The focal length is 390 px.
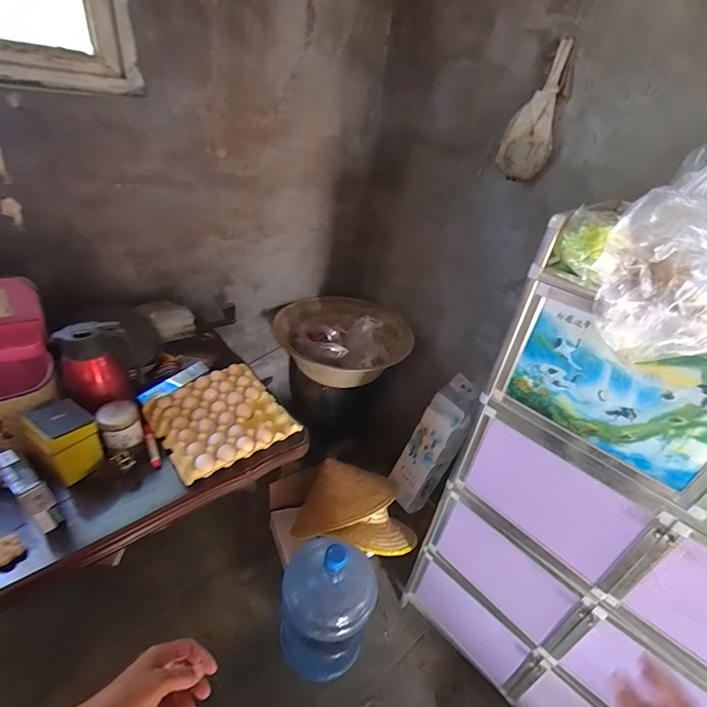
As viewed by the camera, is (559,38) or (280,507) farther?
(280,507)

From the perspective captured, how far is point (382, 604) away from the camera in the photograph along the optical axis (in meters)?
1.419

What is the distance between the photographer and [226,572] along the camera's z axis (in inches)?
56.22

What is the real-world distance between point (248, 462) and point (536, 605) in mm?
807

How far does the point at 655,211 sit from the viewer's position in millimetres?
554

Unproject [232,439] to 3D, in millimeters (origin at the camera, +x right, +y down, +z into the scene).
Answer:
(-288, 206, 918)

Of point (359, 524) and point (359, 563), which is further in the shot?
point (359, 524)

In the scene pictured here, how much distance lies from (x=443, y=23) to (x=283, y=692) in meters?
2.202

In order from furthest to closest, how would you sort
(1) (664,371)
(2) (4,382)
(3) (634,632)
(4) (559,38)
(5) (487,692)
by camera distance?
(5) (487,692) > (4) (559,38) > (2) (4,382) > (3) (634,632) > (1) (664,371)

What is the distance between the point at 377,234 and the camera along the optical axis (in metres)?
1.735

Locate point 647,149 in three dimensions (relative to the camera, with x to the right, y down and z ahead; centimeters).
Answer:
(76.7, -53.3, 100.5)

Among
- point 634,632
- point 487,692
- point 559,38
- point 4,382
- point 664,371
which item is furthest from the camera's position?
point 487,692

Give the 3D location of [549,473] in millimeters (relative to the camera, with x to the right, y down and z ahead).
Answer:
(447, 274, 878)

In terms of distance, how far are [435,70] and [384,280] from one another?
0.832 metres

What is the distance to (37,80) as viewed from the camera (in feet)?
3.235

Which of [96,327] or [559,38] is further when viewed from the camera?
[559,38]

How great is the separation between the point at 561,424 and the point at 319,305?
1289mm

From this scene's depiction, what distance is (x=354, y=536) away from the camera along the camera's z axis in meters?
1.225

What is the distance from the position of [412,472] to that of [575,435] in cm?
102.3

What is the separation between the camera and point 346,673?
122.7 cm

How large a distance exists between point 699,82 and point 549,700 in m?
1.653

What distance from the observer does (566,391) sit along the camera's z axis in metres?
0.738

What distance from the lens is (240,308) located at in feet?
5.459
